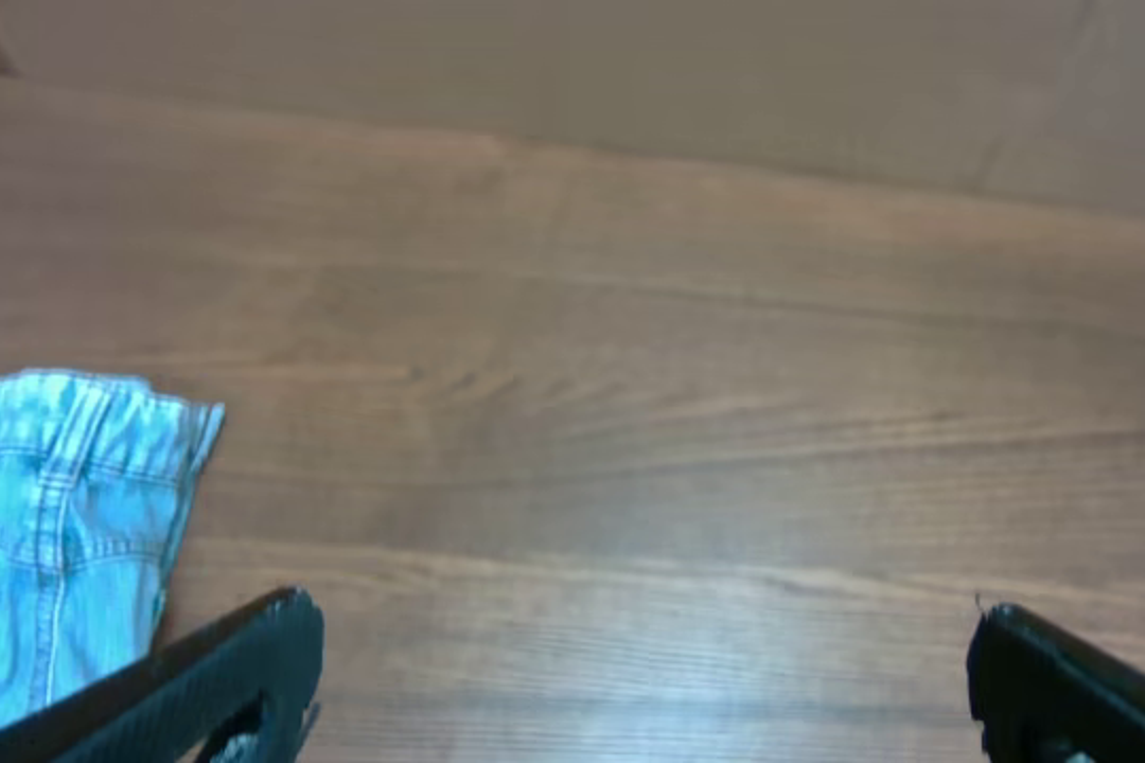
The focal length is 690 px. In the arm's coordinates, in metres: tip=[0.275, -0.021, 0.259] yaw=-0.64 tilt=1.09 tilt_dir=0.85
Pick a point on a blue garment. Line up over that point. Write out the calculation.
Blue garment: pixel (90, 446)
Going straight down, the gripper lands: below the image
Gap right in the image ≈ -0.223 m
Gap up in the image ≈ 0.128 m
Image right, in the arm's axes = (cos(yaw), sin(yaw)) = (cos(-0.64), sin(-0.64)) = (0.802, -0.597)
Image up, in the arm's axes = (-sin(yaw), cos(yaw)) = (0.597, 0.802)
Move = gap right × image right + gap up × image up = -0.223 × (0.802, -0.597) + 0.128 × (0.597, 0.802) = (-0.102, 0.236) m
New position = tip + move = (0.275, -0.021) + (-0.102, 0.236) = (0.173, 0.215) m
Length of the move = √((-0.102)² + 0.236²) = 0.257 m
Already lined up (within 0.02 m)? 0.257 ≥ 0.02, so no
